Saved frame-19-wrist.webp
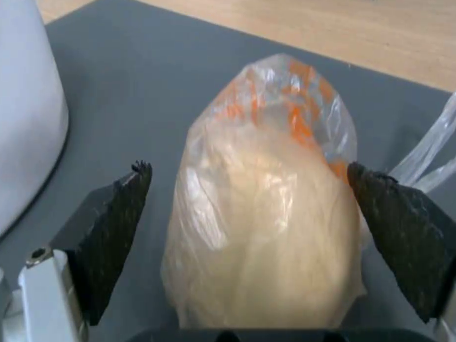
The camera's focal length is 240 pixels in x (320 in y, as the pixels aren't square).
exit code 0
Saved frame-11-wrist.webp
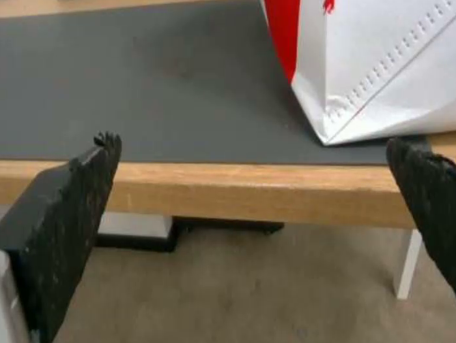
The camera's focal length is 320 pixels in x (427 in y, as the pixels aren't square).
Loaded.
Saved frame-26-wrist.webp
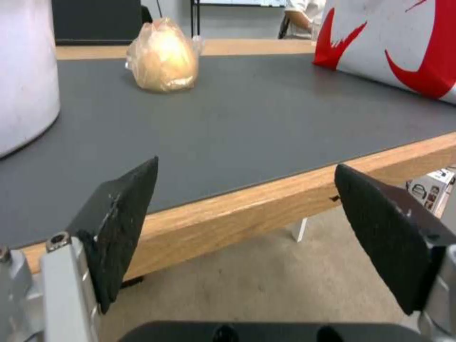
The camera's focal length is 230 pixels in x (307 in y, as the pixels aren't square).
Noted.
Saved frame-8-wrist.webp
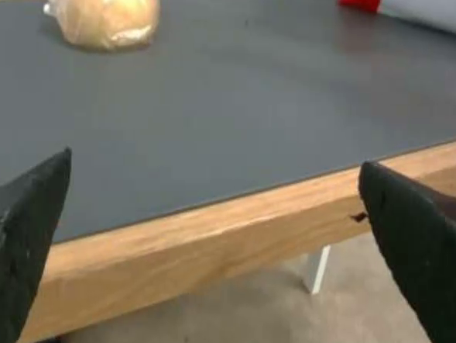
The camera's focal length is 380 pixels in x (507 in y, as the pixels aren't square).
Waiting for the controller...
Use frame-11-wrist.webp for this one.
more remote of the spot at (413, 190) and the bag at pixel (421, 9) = bag at pixel (421, 9)
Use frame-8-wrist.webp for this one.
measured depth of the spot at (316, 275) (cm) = 128
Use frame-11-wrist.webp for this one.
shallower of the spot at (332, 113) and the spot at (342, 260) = spot at (332, 113)
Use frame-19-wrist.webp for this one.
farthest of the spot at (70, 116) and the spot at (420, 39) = spot at (420, 39)
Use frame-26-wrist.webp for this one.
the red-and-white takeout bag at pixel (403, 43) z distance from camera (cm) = 34
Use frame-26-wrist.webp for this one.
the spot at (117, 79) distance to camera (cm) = 34
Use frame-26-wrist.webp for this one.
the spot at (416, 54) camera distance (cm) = 34
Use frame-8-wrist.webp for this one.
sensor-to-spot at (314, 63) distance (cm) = 33
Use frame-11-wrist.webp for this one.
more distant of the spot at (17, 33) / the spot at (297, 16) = spot at (17, 33)
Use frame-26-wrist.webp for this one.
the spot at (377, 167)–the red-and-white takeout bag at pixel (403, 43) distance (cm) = 24
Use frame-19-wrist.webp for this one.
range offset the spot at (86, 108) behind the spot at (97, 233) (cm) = 14
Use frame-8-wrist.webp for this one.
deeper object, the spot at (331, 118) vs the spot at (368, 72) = spot at (368, 72)
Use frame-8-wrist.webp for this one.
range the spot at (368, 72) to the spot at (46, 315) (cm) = 28
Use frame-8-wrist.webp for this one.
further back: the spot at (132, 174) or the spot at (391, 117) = spot at (391, 117)
